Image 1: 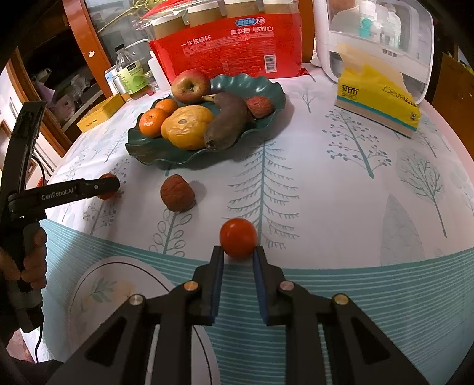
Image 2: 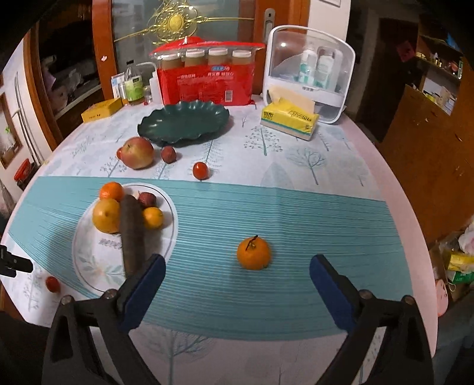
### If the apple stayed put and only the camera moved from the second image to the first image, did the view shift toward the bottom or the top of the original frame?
The bottom

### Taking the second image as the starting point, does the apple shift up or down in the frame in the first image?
Up

